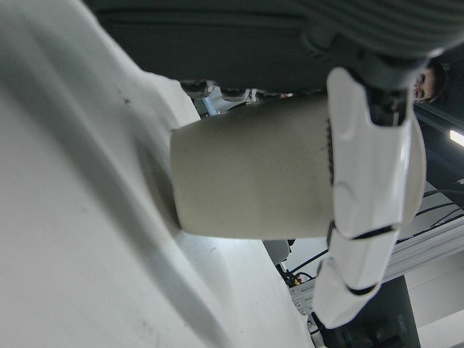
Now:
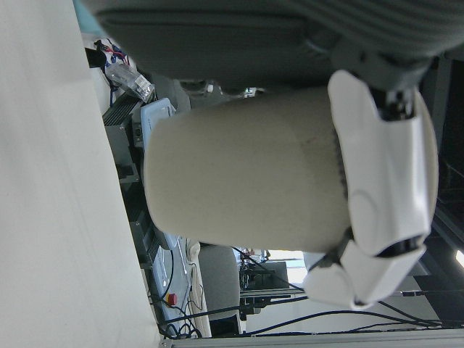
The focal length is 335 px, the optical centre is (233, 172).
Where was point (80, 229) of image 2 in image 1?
hidden
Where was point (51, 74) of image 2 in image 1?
[179, 93]
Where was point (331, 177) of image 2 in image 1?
moved
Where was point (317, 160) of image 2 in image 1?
moved
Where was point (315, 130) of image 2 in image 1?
moved
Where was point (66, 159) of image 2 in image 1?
hidden
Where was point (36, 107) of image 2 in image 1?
hidden
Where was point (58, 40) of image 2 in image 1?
hidden
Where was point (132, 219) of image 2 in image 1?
hidden
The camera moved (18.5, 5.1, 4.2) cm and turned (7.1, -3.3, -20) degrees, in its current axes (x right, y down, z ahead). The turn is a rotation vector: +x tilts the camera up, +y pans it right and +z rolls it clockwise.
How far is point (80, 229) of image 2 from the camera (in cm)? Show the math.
Match in image 1: hidden, so can't triangulate
Depth by eye: about 39.7 cm
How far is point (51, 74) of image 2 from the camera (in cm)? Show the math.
Match in image 1: (179, 93)
Lens distortion: small
Corrected for the turn = (179, 93) rotated by (-7.1, 3.3, 20) degrees = (222, 125)
Parallax in x = 222 - 51 = 171 px
Pixels from centre = 222 - 233 = -11 px
Depth = (focal length * move right - pixels from centre * move ahead) / parallax = (335 * 18.5 - (-11) * 4.2) / 171 = (6197.5 - (-46.2)) / 171 = 6243.7 / 171 = 36.5 cm
